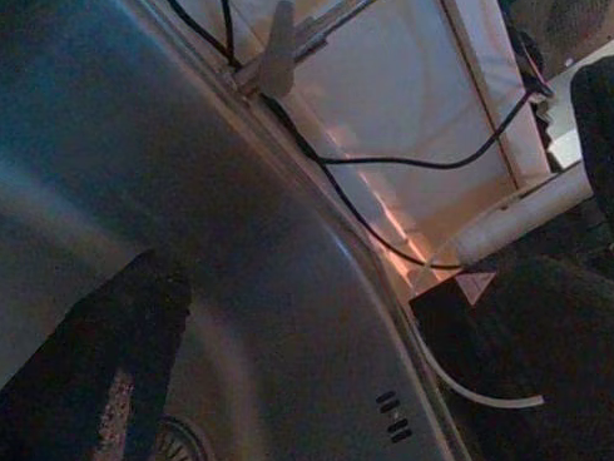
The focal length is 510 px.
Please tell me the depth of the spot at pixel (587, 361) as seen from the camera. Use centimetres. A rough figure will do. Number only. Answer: 8
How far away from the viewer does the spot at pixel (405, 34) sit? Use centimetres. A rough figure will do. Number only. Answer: 47
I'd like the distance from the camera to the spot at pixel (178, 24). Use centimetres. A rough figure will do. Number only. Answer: 36
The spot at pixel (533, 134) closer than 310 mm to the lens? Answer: Nope
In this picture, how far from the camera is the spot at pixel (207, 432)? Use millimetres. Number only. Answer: 433
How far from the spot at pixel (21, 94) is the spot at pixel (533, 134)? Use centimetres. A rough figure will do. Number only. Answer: 53
